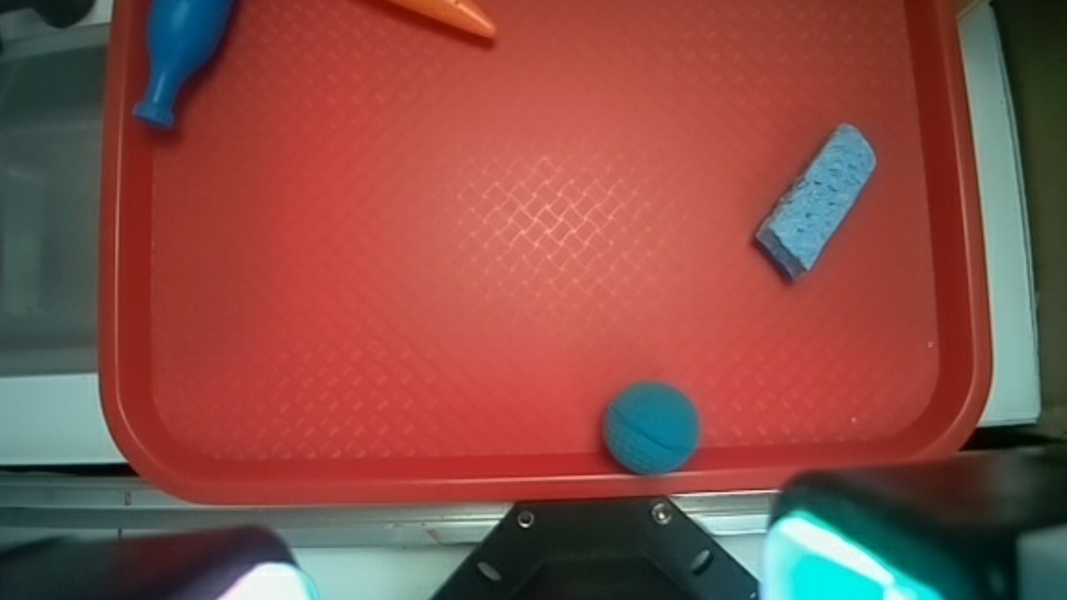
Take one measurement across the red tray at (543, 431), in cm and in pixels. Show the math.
Actual size ≈ 40.8 cm
Opposite edges: (103, 198), (976, 198)
Size in pixels = 976 − 103 = 873 px
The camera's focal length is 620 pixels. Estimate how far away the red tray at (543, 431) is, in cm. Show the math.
Distance = focal length × actual size / size in pixels = 620 × 40.8 / 873 = 29.0 cm
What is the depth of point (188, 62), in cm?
26.8
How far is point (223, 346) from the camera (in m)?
0.280
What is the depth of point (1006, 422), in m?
0.290
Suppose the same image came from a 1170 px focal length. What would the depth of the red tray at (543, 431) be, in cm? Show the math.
Distance = focal length × actual size / size in pixels = 1170 × 40.8 / 873 = 54.7 cm
